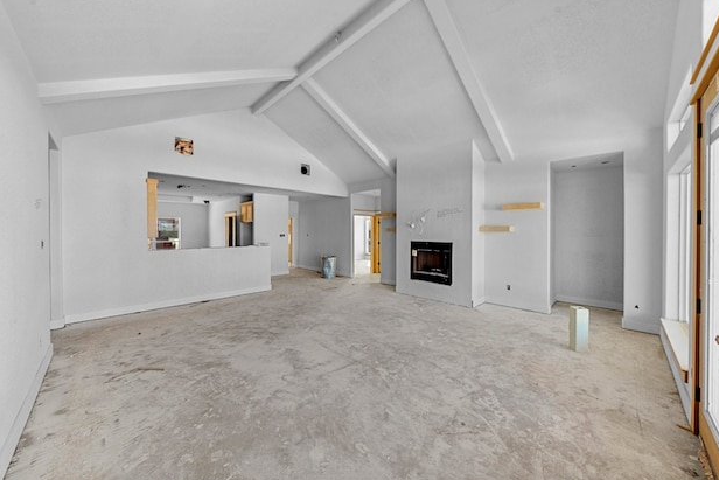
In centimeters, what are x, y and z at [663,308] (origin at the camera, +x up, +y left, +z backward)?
(-88, -391, -385)

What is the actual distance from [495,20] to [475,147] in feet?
7.37

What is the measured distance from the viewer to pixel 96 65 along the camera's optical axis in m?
2.59

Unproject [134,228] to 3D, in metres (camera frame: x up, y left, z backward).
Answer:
(0.20, 3.74, -4.76)

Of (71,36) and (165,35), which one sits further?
(165,35)

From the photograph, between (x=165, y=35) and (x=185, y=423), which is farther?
(x=165, y=35)

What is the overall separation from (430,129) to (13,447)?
5.89m

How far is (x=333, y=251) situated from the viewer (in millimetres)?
9114

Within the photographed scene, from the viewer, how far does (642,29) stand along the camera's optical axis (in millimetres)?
2995

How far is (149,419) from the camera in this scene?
6.80ft

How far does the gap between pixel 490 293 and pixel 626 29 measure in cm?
409

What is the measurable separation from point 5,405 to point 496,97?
5731 millimetres

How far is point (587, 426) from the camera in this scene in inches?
81.9

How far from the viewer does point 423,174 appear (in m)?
5.95

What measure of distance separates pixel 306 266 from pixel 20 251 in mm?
8292

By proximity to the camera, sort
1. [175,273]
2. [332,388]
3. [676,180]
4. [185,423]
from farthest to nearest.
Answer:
[175,273], [676,180], [332,388], [185,423]

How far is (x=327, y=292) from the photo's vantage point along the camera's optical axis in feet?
21.2

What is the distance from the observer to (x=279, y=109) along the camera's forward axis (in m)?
6.11

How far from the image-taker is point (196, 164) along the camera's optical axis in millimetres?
5485

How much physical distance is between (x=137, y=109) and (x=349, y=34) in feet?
10.1

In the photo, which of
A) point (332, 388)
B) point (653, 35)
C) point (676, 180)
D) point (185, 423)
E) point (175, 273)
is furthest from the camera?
point (175, 273)

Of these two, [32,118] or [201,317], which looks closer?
[32,118]

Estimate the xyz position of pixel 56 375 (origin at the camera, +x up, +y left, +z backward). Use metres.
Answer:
(-1.27, 2.85, -2.69)
